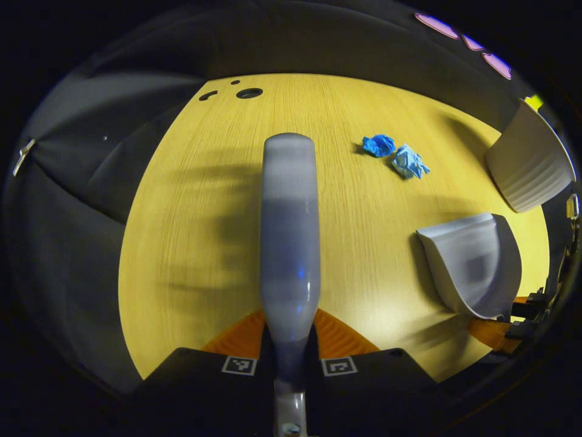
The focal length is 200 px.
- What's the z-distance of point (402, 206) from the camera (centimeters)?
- It's roughly 22cm from the lens.
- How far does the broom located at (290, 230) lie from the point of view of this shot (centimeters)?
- 11cm from the camera.
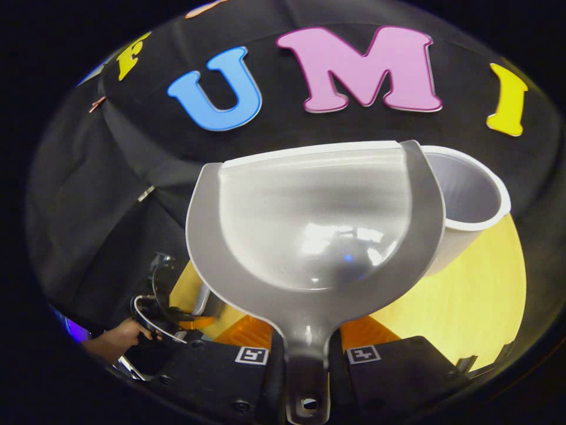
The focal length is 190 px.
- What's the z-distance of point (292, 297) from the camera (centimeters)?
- It's roughly 13cm from the lens.
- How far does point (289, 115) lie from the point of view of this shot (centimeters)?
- 52cm from the camera.
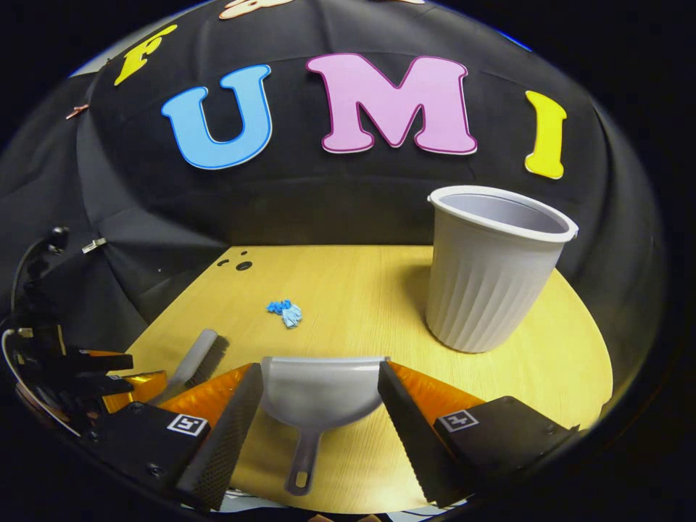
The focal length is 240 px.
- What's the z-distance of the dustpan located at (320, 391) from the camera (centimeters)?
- It's roughly 29cm from the lens.
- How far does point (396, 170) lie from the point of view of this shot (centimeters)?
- 51cm from the camera.
